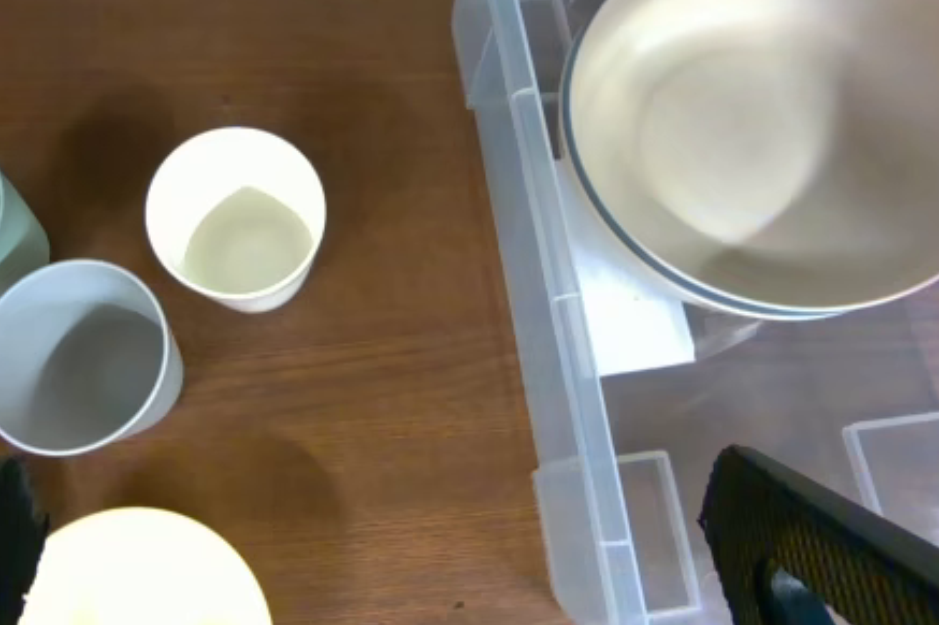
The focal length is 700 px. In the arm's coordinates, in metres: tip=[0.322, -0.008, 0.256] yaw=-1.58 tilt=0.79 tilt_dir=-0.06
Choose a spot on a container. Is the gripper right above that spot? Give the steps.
Container: pixel (834, 391)
Where the gripper would land: (350, 482)
Error right in the image ≈ 0.264 m
Error up in the image ≈ 0.047 m
Image right, in the arm's axes = (cos(yaw), sin(yaw)) = (cos(-1.58), sin(-1.58)) = (-0.009, -1.000)
Image up, in the arm's axes = (-sin(yaw), cos(yaw)) = (1.000, -0.009)
Move = error right × image right + error up × image up = 0.264 × (-0.009, -1.000) + 0.047 × (1.000, -0.009) = (0.045, -0.264) m
New position = tip + move = (0.322, -0.008) + (0.045, -0.264) = (0.367, -0.272) m
Length of the move = √(0.045² + (-0.264)²) = 0.268 m
Lined up (within 0.02 m)? 0.268 ≥ 0.02, so no
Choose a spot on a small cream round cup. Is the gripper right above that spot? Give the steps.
Small cream round cup: pixel (228, 162)
Where the gripper would land: (350, 482)
Error right in the image ≈ -0.061 m
Error up in the image ≈ 0.141 m
Image right, in the arm's axes = (cos(yaw), sin(yaw)) = (cos(-1.58), sin(-1.58)) = (-0.009, -1.000)
Image up, in the arm's axes = (-sin(yaw), cos(yaw)) = (1.000, -0.009)
Move = error right × image right + error up × image up = -0.061 × (-0.009, -1.000) + 0.141 × (1.000, -0.009) = (0.142, 0.060) m
New position = tip + move = (0.322, -0.008) + (0.142, 0.060) = (0.464, 0.052) m
Length of the move = √(0.142² + 0.060²) = 0.154 m
Lined up (within 0.02 m)? 0.154 ≥ 0.02, so no
